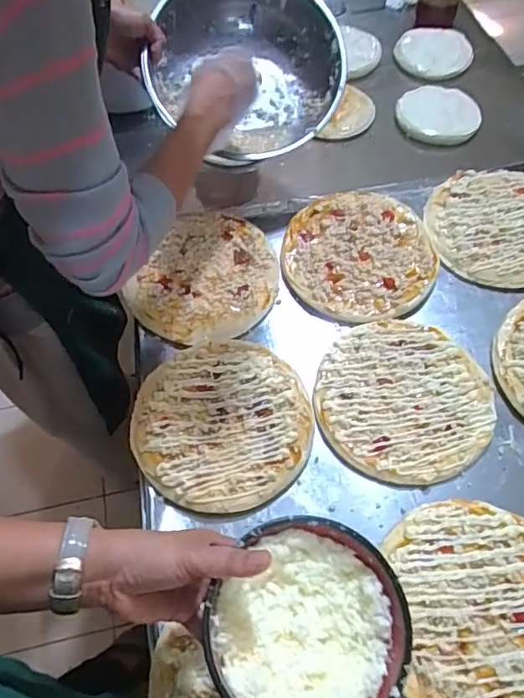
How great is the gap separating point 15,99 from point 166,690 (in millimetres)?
490

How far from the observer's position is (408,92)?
1058 millimetres

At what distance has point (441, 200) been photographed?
0.793 metres

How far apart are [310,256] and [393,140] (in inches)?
17.61

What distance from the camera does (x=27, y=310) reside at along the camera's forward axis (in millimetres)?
659

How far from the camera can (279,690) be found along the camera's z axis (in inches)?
14.80

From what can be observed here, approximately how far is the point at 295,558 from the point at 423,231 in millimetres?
503

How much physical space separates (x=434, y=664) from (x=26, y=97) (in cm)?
56.9

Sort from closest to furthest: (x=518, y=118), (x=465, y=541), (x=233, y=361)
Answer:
(x=465, y=541) < (x=233, y=361) < (x=518, y=118)

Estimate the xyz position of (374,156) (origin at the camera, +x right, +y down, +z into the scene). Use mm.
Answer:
(219, -376, 1063)

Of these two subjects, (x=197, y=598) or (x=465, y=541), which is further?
(x=465, y=541)

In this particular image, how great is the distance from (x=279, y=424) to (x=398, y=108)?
73.2 cm

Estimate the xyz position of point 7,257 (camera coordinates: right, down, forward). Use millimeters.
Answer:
(-291, -105, 623)

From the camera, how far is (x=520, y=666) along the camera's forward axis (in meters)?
0.487

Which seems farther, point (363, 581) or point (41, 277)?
point (41, 277)

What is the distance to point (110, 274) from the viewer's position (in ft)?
1.622

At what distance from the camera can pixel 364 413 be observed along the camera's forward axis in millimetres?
625

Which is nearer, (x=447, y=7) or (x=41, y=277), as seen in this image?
(x=41, y=277)

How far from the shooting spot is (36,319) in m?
0.679

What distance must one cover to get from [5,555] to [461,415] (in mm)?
479

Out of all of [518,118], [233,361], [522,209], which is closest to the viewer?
[233,361]

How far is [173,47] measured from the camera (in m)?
0.824

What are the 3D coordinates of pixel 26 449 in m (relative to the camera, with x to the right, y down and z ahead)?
(-0.666, 0.285, 1.541)
